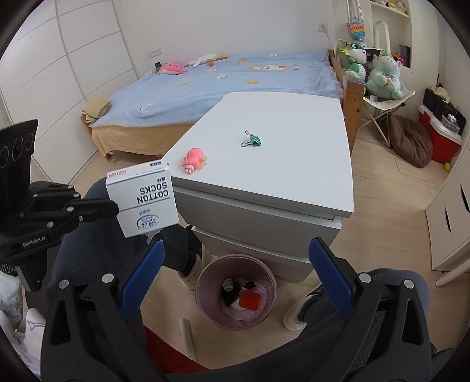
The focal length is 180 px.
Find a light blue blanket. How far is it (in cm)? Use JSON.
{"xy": [159, 100], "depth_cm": 86.1}
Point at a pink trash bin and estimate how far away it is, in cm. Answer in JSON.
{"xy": [247, 267], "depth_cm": 50.9}
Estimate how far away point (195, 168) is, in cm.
29.6
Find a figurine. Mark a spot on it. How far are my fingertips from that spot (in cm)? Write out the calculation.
Where the fingertips would meet: pixel (236, 240), depth ~ 12.9 cm
Figurine: pixel (194, 159), depth ~ 29.5 cm
Forward = object depth - fingertip depth = 29.5 - 12.9 = 16.6 cm
Right of the fingertips ~ -6.9 cm
Down from the fingertips ~ -8.8 cm
Total distance = sqrt(forward**2 + right**2 + down**2) = sqrt(16.6**2 + (-6.9)**2 + (-8.8)**2) = 20.0 cm
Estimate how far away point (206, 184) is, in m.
0.279
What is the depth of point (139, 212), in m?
0.163
